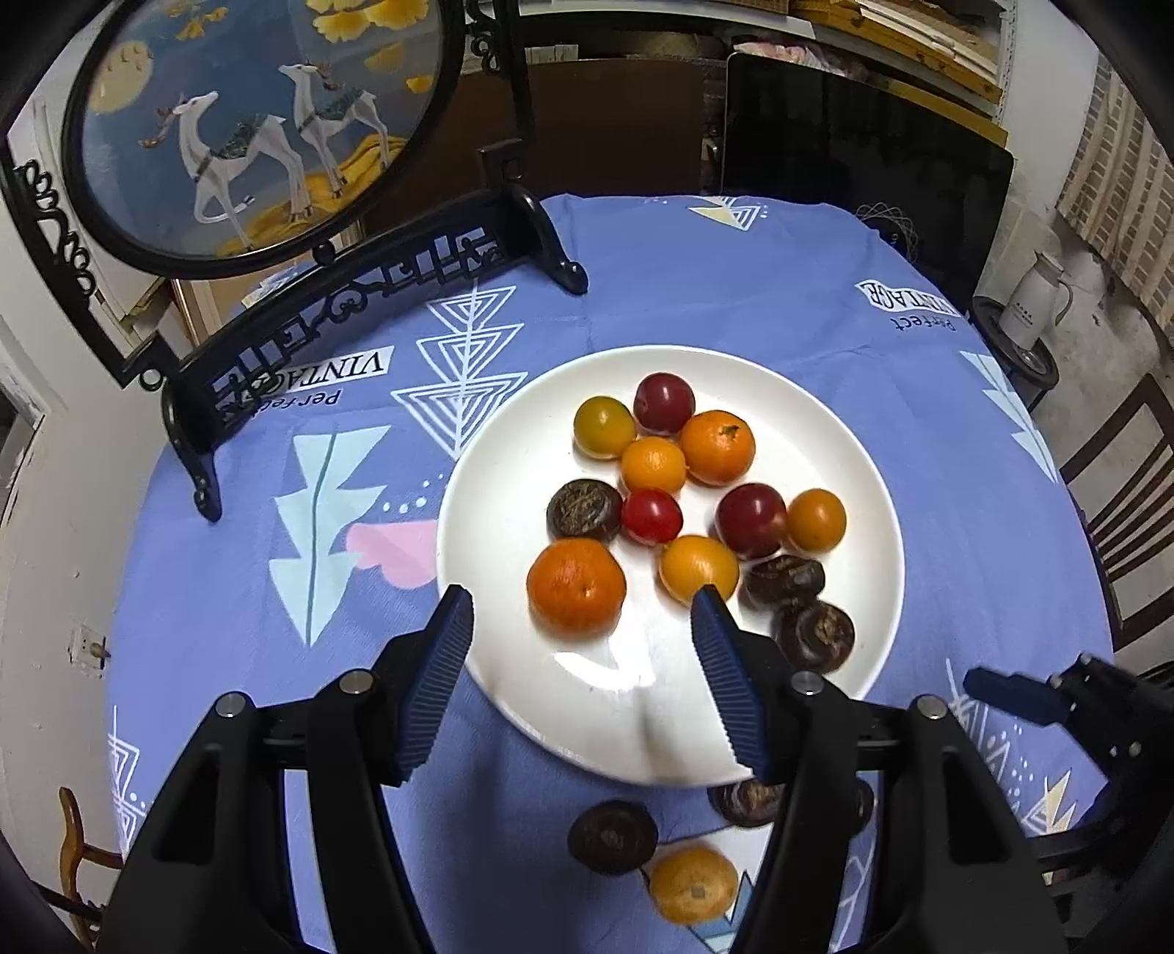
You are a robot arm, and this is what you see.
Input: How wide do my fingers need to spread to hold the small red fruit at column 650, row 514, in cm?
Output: ~3.1 cm.
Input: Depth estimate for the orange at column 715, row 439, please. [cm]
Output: ~23.8 cm.
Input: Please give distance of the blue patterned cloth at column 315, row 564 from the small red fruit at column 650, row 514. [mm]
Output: ~212 mm.
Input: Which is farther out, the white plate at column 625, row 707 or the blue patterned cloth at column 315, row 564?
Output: The blue patterned cloth.
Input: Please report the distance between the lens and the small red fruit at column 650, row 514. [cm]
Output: ~22.0 cm.
